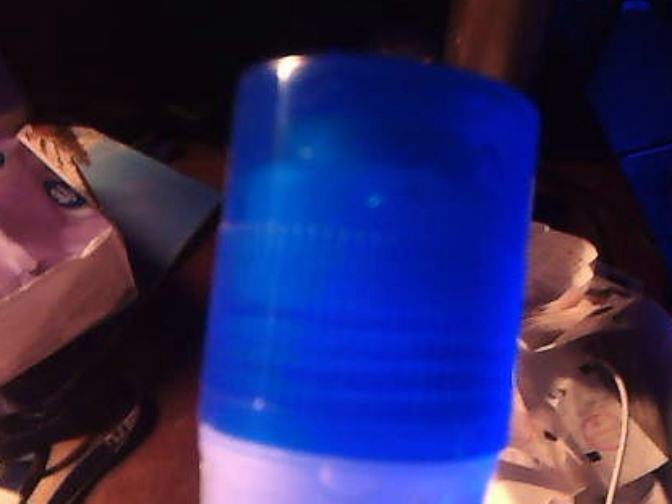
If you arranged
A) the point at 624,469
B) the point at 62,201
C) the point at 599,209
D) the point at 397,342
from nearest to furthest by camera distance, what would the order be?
the point at 397,342 < the point at 624,469 < the point at 62,201 < the point at 599,209

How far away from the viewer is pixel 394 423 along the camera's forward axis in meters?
0.069

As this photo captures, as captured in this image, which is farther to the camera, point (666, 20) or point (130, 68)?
point (666, 20)

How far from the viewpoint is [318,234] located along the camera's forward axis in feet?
0.231

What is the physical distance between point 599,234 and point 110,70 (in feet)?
1.319

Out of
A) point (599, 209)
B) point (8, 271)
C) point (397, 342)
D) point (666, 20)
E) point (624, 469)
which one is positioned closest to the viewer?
point (397, 342)

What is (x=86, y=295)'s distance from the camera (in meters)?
0.434

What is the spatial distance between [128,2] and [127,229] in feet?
0.809

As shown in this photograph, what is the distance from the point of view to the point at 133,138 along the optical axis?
0.567 meters

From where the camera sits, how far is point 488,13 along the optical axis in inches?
18.99

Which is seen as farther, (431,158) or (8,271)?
(8,271)

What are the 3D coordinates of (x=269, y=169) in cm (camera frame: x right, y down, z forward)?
(-0.7, -0.8, 7.4)

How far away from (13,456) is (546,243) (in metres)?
0.309

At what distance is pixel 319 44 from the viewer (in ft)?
2.108

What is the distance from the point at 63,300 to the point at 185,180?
0.497ft

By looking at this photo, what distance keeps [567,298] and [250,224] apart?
313 millimetres

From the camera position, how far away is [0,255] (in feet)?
1.315

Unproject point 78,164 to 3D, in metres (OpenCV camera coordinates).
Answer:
(-0.180, -0.062, 0.540)

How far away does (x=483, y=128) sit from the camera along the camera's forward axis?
0.240ft

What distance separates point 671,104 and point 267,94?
0.622m

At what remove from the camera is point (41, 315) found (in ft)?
1.367

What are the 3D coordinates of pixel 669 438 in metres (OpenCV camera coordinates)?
(0.169, 0.095, 0.361)

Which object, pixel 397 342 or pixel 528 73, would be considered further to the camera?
pixel 528 73
